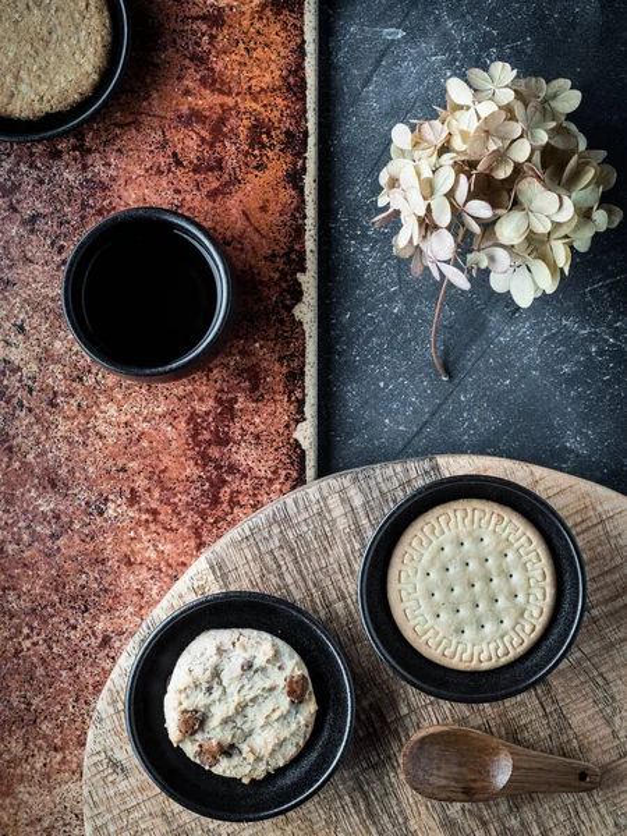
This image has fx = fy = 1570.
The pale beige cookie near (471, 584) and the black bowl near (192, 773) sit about 13 cm from each other.
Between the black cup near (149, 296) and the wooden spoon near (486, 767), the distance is 23 cm.
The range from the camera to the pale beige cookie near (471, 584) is 61 cm.
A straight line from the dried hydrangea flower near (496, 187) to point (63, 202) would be 19 cm long.
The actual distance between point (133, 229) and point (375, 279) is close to 11 cm.
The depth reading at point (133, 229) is 62 cm.
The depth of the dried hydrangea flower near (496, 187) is 59 cm.
